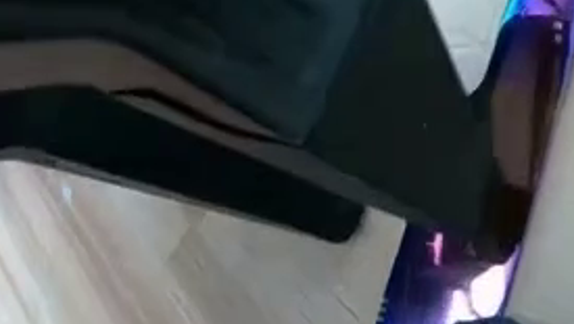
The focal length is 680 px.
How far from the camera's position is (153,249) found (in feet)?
0.543

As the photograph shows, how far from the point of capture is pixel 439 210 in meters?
0.093

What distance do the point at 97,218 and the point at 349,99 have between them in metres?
0.117

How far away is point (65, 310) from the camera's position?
18.1 cm

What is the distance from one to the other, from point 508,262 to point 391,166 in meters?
0.036

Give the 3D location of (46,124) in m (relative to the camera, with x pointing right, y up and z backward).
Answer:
(-0.037, 0.005, -0.120)

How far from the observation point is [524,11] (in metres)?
0.113

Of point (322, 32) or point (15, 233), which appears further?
point (15, 233)

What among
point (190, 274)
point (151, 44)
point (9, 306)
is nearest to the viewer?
point (151, 44)

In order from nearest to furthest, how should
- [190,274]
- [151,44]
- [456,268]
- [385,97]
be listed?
[151,44], [385,97], [456,268], [190,274]

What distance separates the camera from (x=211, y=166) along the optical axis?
0.407ft

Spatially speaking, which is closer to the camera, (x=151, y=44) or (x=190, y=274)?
(x=151, y=44)

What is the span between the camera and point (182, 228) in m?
0.161

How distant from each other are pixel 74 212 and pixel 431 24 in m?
0.127

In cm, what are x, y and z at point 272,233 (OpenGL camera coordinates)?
(-0.3, -1.5, -14.4)

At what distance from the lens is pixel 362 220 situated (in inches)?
5.16

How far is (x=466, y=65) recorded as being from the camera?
0.409ft

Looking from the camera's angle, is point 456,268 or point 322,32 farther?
point 456,268

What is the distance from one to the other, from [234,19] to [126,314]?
115 millimetres

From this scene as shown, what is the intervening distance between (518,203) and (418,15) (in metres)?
0.039

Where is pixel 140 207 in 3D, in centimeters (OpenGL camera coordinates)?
(-3.4, -1.1, -17.2)

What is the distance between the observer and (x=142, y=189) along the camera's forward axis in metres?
0.126
